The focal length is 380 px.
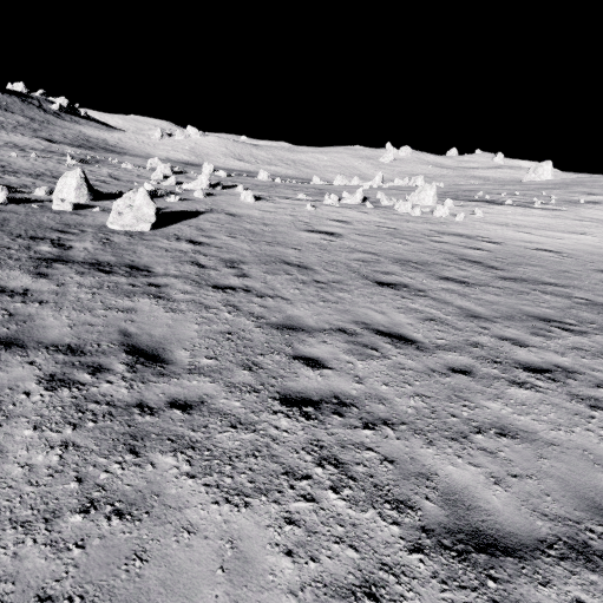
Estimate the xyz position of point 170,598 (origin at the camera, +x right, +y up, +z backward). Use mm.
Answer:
(-852, -1932, -2268)

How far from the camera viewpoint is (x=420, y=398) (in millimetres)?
4979

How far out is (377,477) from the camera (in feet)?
11.6

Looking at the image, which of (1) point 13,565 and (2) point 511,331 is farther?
(2) point 511,331

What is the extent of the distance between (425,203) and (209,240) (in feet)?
53.4

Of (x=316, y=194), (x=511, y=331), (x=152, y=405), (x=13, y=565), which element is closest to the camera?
(x=13, y=565)

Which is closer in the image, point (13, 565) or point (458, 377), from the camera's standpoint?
point (13, 565)

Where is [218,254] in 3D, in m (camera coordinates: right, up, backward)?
(-2.33, 1.29, -10.49)

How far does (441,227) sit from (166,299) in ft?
48.3

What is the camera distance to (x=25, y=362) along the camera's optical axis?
4.42 m

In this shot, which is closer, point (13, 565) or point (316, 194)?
point (13, 565)

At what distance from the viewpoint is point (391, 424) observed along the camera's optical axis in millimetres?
4365

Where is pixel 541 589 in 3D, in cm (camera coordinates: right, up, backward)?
(175, -212, -277)

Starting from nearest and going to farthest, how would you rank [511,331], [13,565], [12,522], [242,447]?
[13,565]
[12,522]
[242,447]
[511,331]

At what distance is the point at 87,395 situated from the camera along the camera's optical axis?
402 centimetres

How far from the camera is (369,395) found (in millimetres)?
4862

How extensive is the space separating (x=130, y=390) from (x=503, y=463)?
4180mm

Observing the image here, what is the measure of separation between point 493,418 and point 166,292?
232 inches

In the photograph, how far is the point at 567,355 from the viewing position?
22.6 ft

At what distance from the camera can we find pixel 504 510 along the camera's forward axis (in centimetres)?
342

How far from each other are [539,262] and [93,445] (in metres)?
14.5

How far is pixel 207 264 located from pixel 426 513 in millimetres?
7586

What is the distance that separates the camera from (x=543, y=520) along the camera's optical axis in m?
3.38
